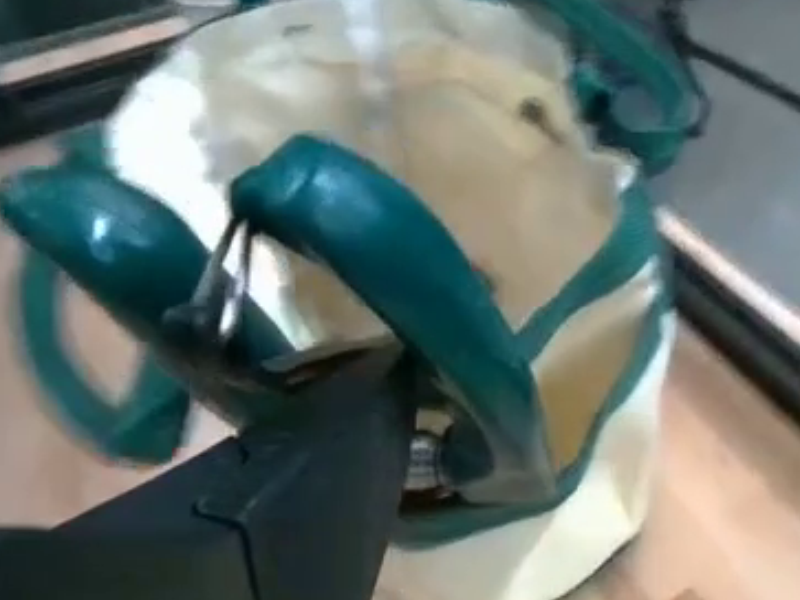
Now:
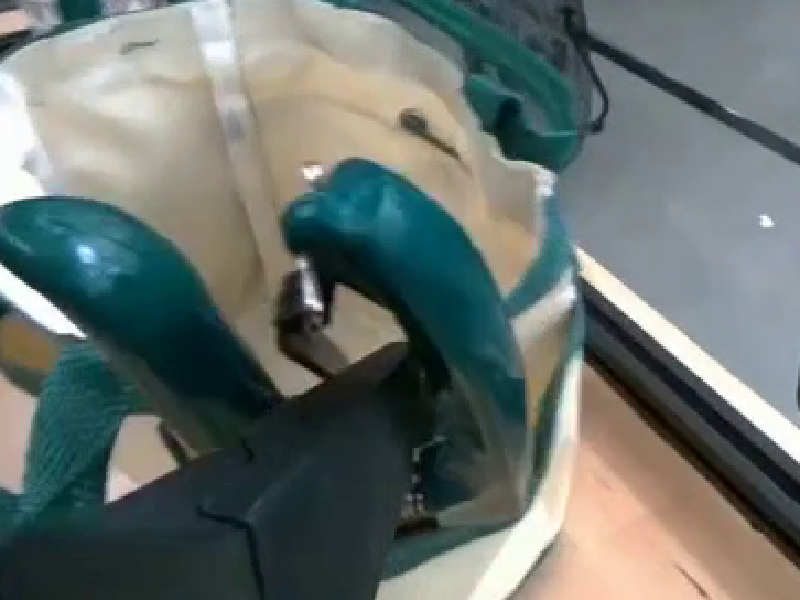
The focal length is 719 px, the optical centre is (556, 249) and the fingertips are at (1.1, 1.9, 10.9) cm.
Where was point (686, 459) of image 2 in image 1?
out of view
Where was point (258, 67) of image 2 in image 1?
[399, 52]
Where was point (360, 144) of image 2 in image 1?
[490, 123]
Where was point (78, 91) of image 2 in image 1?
[244, 68]
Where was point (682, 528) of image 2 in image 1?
out of view
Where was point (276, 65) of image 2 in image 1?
[415, 51]
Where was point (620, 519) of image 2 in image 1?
[737, 494]
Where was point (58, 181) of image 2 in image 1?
[222, 149]
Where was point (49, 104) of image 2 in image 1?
[219, 78]
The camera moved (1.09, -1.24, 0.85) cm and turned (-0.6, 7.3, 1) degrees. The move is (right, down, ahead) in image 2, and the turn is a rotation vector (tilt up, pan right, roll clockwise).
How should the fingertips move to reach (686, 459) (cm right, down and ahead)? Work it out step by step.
Same point in image 1: out of view, so can't triangulate
Depth ≈ 27.1 cm
Right of the camera = (x - centre x) · depth / focal length = (686 - 556) · 27.1 / 719 = 4.9 cm
Down from the camera = (y - centre y) · depth / focal length = (459 - 249) · 27.1 / 719 = 7.9 cm
Offset = (right, down, depth) - fingertips = (4.9, 7.9, 27.1) - (1.1, 1.9, 10.9) = (3.8, 6.0, 16.2) cm
Would closing now pinch that exact spot? no
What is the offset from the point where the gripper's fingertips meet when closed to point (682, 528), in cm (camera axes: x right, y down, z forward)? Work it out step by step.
Same point in image 1: out of view, so can't triangulate
Depth ≈ 25.1 cm
Right of the camera = (x - centre x) · depth / focal length = (682 - 556) · 25.1 / 719 = 4.4 cm
Down from the camera = (y - centre y) · depth / focal length = (528 - 249) · 25.1 / 719 = 9.7 cm
Offset = (right, down, depth) - fingertips = (4.4, 9.7, 25.1) - (1.1, 1.9, 10.9) = (3.3, 7.8, 14.2) cm
Would closing now pinch that exact spot? no
